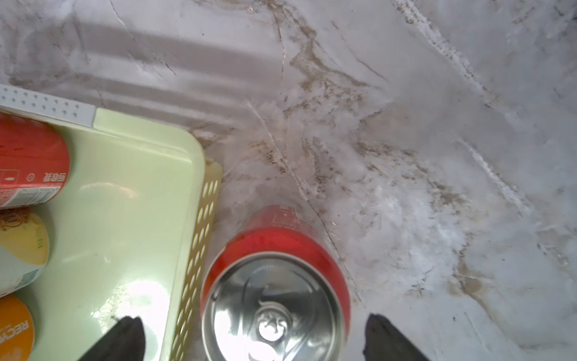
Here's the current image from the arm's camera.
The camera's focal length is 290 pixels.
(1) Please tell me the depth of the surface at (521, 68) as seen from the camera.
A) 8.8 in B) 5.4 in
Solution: A
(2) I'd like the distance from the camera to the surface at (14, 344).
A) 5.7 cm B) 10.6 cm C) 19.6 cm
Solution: C
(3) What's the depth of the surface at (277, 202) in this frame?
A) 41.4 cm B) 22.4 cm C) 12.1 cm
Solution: B
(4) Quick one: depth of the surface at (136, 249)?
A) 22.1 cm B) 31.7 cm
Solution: A
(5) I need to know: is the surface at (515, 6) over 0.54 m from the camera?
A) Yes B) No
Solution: B
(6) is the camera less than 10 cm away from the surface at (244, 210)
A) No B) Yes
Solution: A
